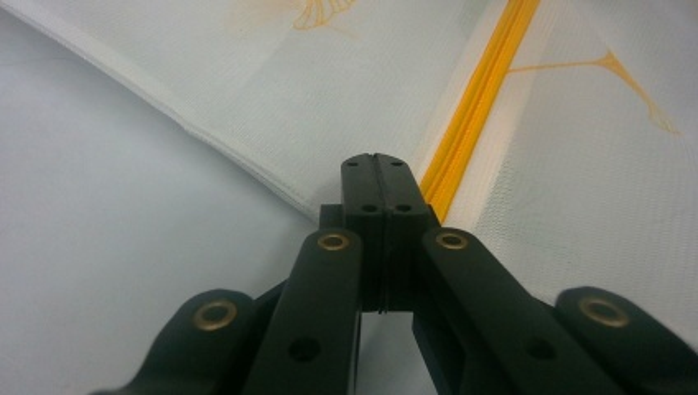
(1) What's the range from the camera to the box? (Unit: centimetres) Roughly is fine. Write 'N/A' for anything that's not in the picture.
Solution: N/A
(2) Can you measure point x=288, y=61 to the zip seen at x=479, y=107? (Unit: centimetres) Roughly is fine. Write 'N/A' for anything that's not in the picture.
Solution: approx. 7 cm
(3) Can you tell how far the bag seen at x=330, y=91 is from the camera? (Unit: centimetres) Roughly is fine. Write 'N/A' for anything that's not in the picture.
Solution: approx. 12 cm
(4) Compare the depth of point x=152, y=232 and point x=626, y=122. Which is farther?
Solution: point x=626, y=122
